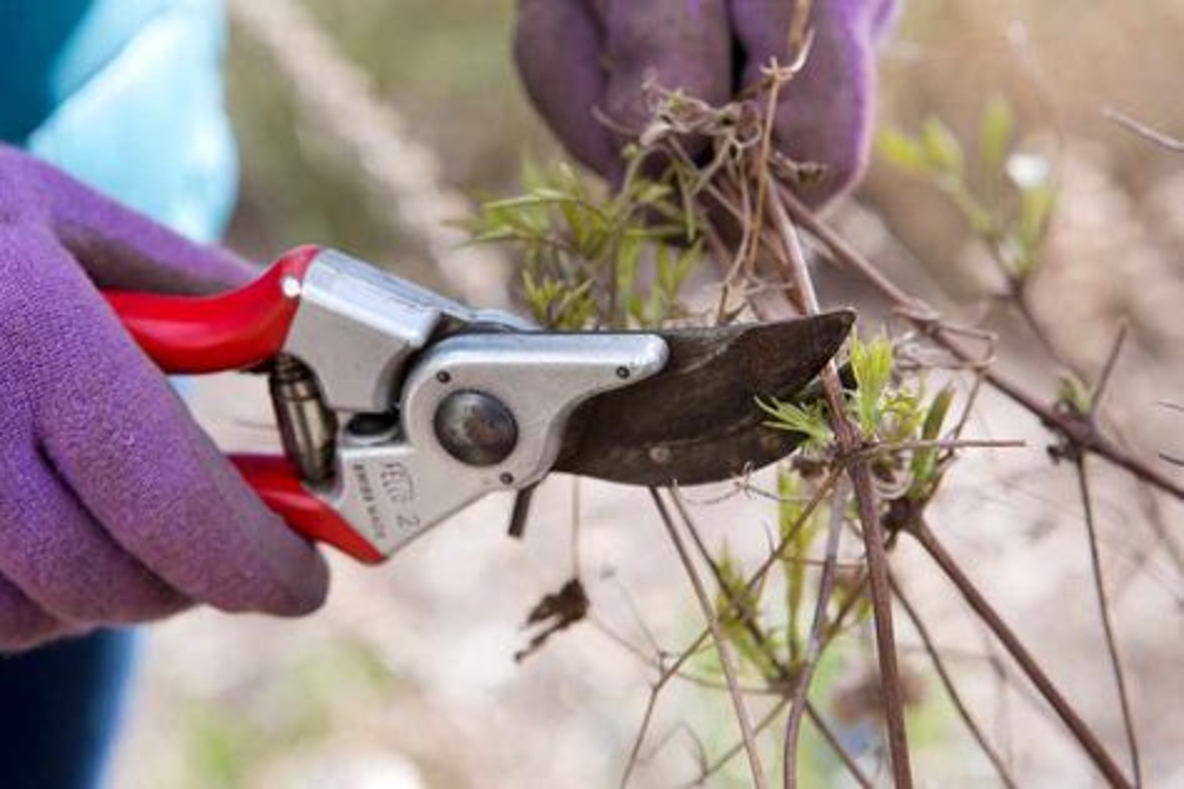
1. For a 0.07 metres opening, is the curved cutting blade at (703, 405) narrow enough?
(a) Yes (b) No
(a)
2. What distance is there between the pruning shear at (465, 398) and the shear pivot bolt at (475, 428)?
0.7 centimetres.
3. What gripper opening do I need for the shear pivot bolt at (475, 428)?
1.9 centimetres.
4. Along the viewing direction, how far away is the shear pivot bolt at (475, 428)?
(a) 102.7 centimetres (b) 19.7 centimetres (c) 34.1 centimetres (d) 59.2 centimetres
(d)
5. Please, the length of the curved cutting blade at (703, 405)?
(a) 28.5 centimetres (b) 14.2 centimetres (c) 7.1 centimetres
(c)
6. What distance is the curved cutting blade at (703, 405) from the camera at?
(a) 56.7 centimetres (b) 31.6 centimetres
(a)
